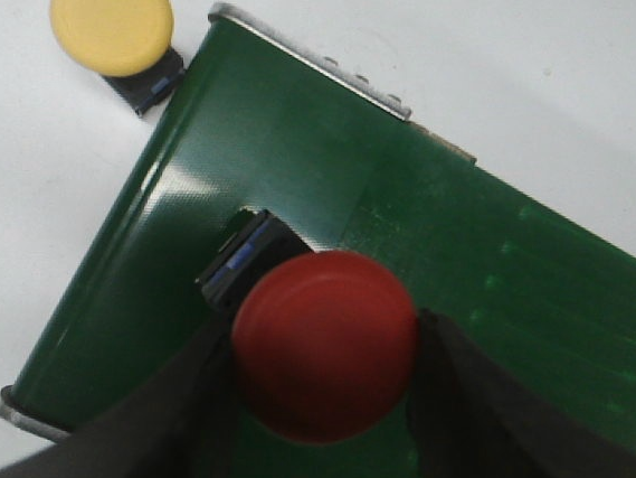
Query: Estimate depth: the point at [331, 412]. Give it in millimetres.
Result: 110 mm
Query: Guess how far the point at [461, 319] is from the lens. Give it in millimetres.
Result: 218 mm
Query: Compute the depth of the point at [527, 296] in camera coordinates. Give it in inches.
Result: 8.8 in
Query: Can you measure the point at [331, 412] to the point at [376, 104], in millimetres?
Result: 130 mm
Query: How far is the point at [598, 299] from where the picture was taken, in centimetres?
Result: 23.0 cm
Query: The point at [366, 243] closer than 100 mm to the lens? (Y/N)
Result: N
